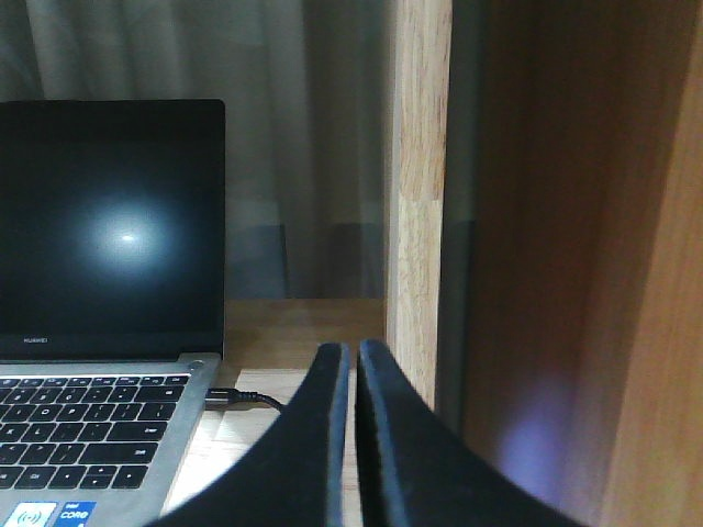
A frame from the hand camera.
[INFO] camera depth of pixel (607, 267) (inches): 14
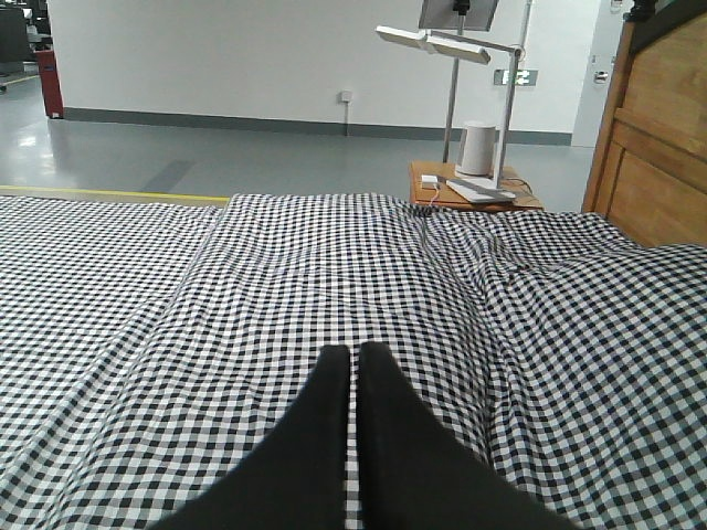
[INFO] camera depth of pixel (555, 218) (inches): 56
